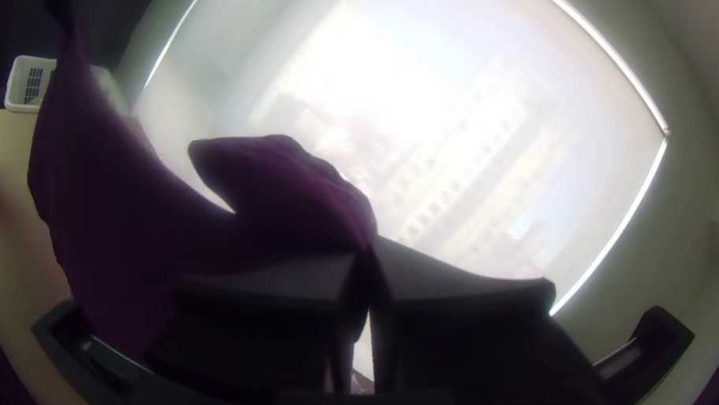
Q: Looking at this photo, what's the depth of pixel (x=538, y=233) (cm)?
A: around 65.8 centimetres
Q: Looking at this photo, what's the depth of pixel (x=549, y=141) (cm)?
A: around 60.9 centimetres
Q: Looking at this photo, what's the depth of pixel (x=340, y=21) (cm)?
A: around 69.7 centimetres
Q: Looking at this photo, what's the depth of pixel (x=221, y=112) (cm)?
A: around 83.4 centimetres
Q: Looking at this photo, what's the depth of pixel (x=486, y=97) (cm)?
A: around 63.9 centimetres
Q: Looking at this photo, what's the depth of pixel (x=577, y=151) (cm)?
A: around 58.7 centimetres
